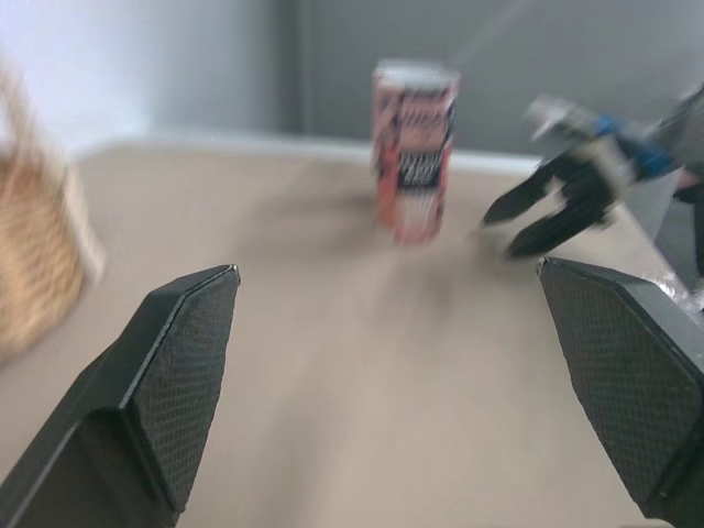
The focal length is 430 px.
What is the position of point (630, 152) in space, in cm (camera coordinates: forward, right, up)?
(34.5, 22.3, 8.9)

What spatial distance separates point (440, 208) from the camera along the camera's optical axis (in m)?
0.403

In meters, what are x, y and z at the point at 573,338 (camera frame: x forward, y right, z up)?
(0.089, 0.046, -0.016)

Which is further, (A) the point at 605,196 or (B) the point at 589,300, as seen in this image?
(A) the point at 605,196

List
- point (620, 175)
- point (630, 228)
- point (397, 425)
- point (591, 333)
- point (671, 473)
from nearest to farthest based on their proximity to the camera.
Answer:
point (671, 473) < point (591, 333) < point (397, 425) < point (620, 175) < point (630, 228)

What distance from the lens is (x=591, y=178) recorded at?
1.096 ft

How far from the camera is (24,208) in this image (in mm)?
274

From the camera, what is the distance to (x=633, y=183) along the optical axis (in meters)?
0.339

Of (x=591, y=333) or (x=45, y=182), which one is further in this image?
(x=45, y=182)

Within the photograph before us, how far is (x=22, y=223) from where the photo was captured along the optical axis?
272 mm

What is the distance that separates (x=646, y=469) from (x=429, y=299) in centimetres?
28.1

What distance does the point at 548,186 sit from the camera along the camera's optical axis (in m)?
0.377

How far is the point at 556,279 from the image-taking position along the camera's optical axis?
0.320 ft

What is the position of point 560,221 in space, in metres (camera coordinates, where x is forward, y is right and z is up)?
(0.344, 0.165, 0.033)

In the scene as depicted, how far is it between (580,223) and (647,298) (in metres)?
0.301

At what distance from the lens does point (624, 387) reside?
71mm

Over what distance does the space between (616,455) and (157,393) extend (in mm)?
75

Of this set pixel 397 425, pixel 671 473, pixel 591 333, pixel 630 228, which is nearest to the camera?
pixel 671 473

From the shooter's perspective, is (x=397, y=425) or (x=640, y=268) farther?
(x=640, y=268)

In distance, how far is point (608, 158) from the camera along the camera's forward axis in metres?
0.330

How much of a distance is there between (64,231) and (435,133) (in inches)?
11.34

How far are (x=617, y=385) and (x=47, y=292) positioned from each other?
1.077 feet

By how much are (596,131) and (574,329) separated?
331 mm
